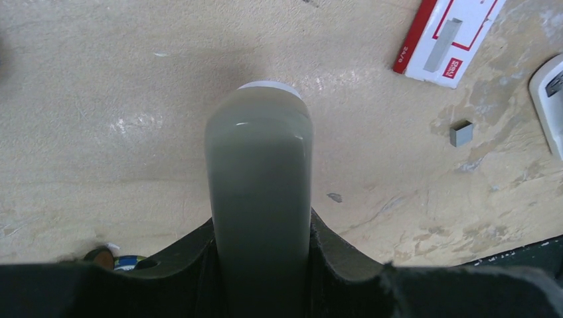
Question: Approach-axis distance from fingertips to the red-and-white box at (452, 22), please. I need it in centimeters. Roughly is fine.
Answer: 6 centimeters.

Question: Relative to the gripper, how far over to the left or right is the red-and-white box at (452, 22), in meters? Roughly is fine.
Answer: 0.09 meters right.

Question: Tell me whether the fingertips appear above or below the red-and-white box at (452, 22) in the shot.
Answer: Below.

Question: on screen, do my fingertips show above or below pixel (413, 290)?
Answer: Above.

